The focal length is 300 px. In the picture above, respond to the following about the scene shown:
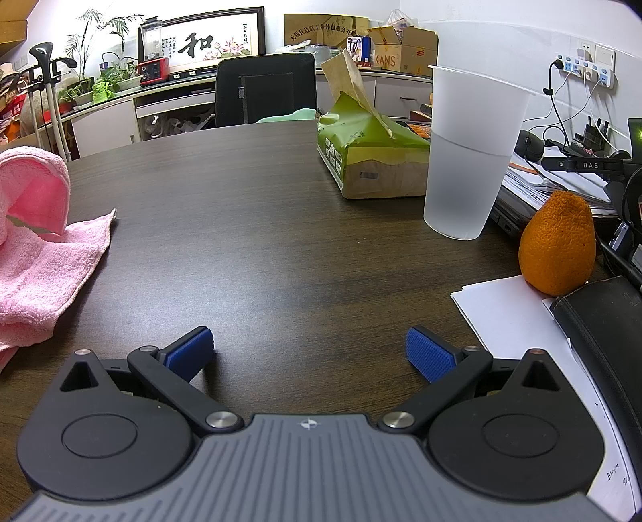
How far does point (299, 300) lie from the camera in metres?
0.175

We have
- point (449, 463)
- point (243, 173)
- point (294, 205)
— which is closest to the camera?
point (449, 463)

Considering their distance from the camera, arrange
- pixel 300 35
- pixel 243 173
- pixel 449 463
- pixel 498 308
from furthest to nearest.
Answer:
pixel 300 35
pixel 243 173
pixel 498 308
pixel 449 463

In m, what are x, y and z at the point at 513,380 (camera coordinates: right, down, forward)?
(0.054, 0.032, 0.062)

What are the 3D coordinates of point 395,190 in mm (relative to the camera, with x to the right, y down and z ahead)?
(80, -69, 270)

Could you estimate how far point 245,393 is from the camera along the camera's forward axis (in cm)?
12.8

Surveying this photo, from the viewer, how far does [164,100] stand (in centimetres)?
121.1

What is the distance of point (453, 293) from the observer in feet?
0.581

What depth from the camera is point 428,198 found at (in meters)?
0.234

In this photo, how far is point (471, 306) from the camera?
0.550 feet

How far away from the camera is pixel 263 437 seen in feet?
0.170

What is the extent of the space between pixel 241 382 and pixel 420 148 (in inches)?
9.50

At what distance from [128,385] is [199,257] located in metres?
0.137

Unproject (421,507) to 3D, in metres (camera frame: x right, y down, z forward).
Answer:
(0.018, 0.041, 0.034)

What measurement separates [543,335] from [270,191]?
0.859ft

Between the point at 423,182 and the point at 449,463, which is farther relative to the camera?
the point at 423,182

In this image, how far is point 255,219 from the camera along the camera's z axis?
24.6 centimetres

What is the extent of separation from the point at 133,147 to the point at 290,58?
0.920 m

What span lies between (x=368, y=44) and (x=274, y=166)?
154.8 cm

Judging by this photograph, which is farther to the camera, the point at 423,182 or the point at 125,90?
the point at 125,90

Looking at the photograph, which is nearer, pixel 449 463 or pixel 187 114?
pixel 449 463

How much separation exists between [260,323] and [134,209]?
0.209m

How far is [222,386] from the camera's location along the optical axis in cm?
13.0
